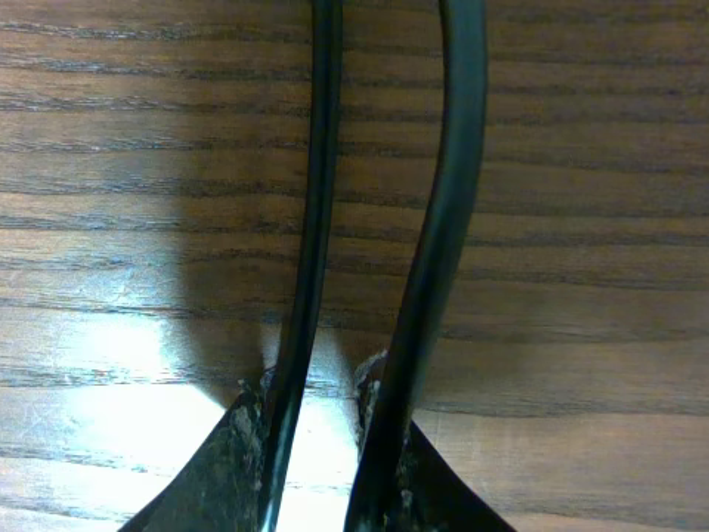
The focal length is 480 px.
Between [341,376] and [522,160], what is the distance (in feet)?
0.167

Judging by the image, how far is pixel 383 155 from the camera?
0.082 meters

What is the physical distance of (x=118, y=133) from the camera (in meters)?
0.076

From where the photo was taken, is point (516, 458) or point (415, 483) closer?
point (415, 483)

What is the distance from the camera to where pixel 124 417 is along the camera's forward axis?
0.093 metres

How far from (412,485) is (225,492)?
0.079 feet

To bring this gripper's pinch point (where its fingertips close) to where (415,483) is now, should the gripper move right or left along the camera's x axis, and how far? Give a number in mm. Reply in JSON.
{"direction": "right", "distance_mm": 18}

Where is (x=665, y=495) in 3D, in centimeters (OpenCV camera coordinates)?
(6.8, 5.0, 11.3)

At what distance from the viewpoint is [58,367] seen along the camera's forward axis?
0.289 ft

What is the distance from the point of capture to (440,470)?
65mm

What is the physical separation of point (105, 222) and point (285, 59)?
42mm

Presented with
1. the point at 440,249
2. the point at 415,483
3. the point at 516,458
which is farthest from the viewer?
the point at 516,458

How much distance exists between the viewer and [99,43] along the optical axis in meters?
0.072

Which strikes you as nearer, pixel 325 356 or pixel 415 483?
pixel 415 483

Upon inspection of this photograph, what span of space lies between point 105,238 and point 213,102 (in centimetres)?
3.1

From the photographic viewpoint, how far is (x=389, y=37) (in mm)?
77

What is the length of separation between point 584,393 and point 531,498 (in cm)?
2.7

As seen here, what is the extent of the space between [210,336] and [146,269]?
0.017 meters

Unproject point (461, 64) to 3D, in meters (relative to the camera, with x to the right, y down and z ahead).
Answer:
(0.016, -0.031, 0.076)

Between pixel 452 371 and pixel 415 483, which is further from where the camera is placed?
pixel 452 371

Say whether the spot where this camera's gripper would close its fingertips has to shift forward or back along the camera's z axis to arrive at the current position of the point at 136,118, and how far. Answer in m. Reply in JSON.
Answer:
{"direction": "back", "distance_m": 0.019}

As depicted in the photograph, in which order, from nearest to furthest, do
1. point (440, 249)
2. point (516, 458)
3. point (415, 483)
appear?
point (415, 483) < point (440, 249) < point (516, 458)

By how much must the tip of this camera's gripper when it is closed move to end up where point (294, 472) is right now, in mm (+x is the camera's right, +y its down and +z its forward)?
(-2, 9, 5)

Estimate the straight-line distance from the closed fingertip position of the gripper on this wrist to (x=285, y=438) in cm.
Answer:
0.4

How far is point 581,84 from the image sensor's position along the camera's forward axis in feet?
0.270

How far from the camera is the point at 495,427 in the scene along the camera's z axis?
0.102m

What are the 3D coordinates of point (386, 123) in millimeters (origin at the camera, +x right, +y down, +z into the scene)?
(5, -24, 81)
